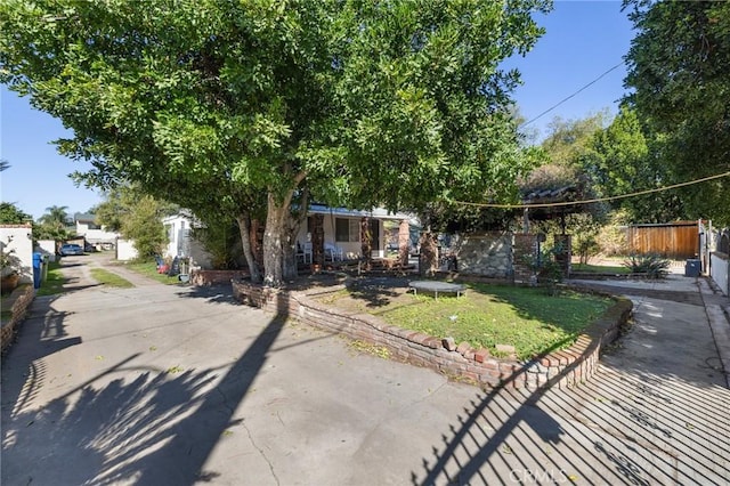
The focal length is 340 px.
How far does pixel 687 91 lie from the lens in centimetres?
467

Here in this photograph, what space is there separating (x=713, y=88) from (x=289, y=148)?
6.55m

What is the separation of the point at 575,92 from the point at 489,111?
4.49 m

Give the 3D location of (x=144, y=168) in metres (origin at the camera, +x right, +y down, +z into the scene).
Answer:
(-4.62, -1.56, 7.16)

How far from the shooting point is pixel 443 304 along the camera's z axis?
713cm

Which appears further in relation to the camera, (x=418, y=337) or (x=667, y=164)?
(x=667, y=164)

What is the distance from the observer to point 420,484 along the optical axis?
266cm

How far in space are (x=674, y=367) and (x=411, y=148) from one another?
502 centimetres

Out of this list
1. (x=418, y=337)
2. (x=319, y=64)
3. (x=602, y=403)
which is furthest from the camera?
(x=319, y=64)

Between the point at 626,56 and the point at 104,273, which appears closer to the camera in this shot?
the point at 626,56

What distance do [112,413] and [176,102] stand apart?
14.8 feet

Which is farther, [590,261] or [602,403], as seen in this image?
[590,261]

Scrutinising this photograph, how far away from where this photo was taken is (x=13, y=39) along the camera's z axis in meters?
5.38

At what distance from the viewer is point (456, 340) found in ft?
16.1

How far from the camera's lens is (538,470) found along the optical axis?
2.78m

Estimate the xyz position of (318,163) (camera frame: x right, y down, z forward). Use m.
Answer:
(-0.78, -1.34, 5.78)

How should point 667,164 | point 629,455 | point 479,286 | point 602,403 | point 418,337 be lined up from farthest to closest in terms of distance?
point 479,286
point 667,164
point 418,337
point 602,403
point 629,455

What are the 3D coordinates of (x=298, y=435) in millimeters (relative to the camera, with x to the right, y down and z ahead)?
(-639, 1842, 3275)

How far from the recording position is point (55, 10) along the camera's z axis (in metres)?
5.18

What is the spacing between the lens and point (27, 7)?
192 inches

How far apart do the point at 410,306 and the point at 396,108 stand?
3.93 m

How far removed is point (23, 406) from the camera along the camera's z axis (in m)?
3.93

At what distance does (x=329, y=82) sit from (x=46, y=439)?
6.01 metres
